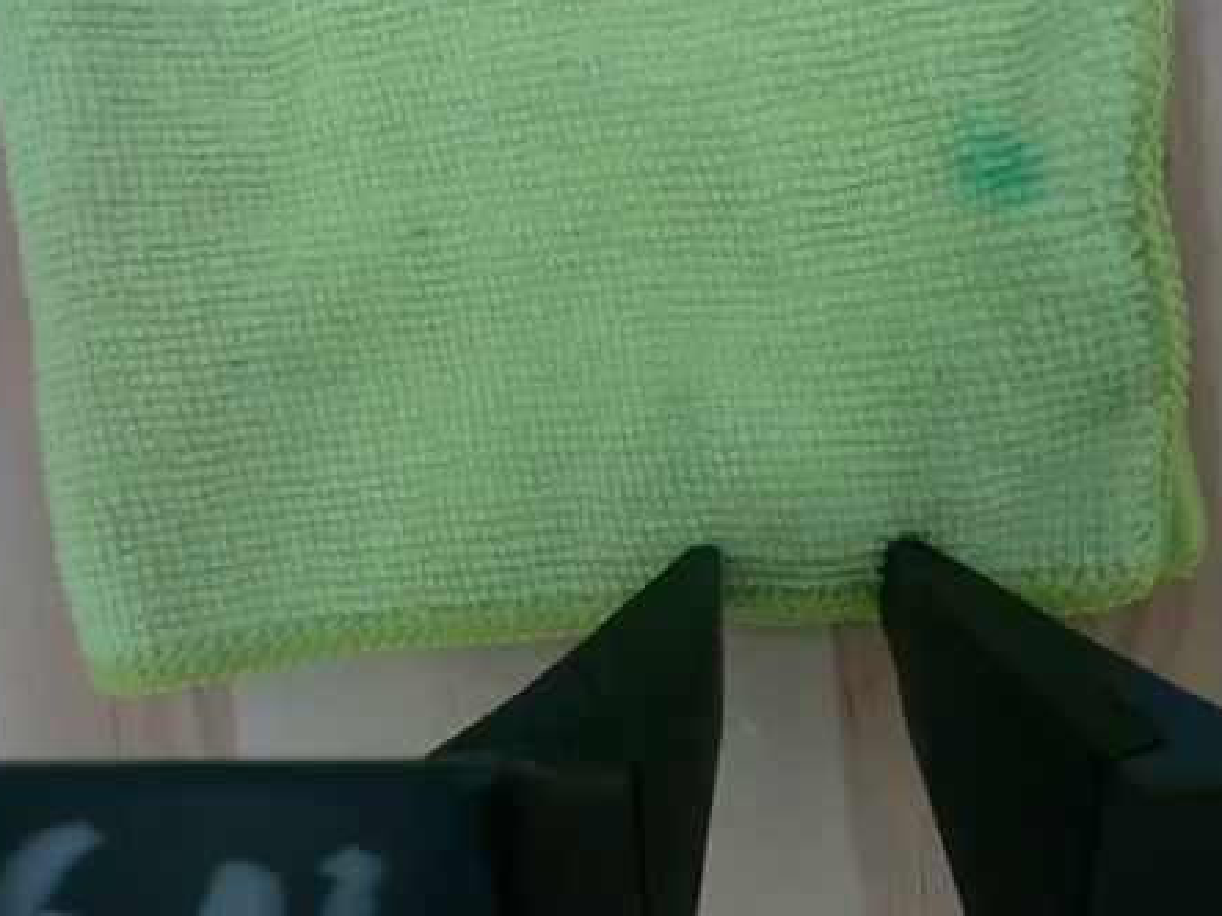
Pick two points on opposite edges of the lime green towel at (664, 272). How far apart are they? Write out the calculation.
Physical size ≈ 13.4 cm
Endpoints: (30, 308), (1168, 244)
Apparent size = √((1168 - 30)² + (308 - 244)²) = 1140 px
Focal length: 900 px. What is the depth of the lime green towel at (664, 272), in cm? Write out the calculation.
Depth = focal length · physical size / apparent size = 900 · 13.4 / 1140 = 10.6 cm
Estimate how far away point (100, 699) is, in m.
0.126
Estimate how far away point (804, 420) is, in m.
0.104
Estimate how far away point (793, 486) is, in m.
0.105
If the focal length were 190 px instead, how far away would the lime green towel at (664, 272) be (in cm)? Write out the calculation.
Depth = focal length · physical size / apparent size = 190 · 13.4 / 1140 = 2.2 cm
